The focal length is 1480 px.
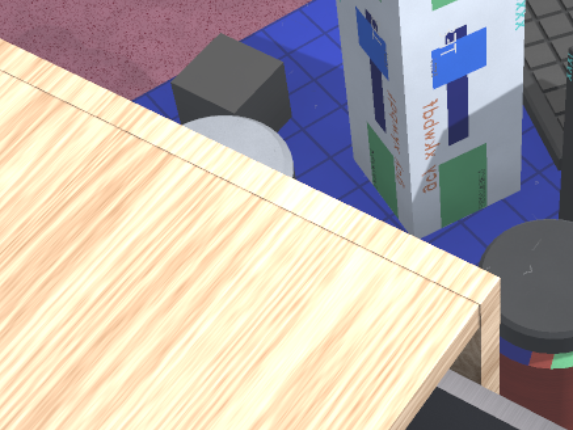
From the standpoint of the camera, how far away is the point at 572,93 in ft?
2.236

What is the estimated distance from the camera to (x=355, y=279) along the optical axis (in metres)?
0.484

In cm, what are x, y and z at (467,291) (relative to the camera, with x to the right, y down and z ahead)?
(5.9, 2.5, 47.5)

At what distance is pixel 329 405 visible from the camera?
0.455 meters

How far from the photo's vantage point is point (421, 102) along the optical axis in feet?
2.360

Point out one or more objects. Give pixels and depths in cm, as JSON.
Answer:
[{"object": "box", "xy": [432, 50], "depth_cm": 69.6}, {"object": "jar", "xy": [561, 324], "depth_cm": 59.2}]

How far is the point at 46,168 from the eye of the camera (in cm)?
52.9

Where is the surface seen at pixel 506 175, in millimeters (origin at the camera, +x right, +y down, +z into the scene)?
(120, -22, 797)

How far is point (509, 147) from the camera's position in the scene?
30.72 inches

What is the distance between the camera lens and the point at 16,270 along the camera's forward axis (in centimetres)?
50.2

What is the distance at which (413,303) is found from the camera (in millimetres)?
475
